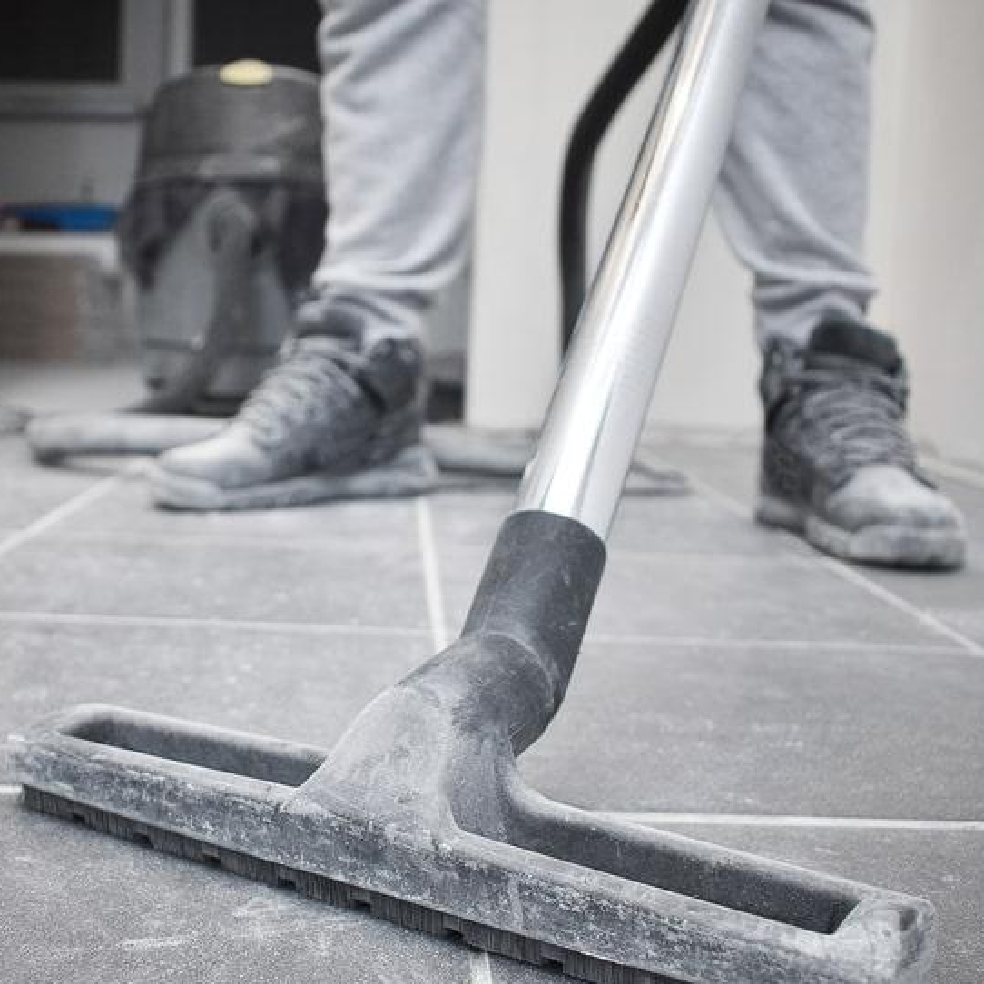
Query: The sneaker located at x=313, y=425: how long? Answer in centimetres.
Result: 25.8 cm end to end.
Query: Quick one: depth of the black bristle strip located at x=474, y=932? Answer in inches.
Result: It's 37.4 in away.
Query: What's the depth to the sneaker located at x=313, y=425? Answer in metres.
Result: Looks like 1.919 m.
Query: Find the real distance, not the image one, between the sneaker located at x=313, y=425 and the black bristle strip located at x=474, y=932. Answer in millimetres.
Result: Just about 1013 mm.
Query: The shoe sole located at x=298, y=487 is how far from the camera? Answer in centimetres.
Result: About 191.0 cm from the camera.
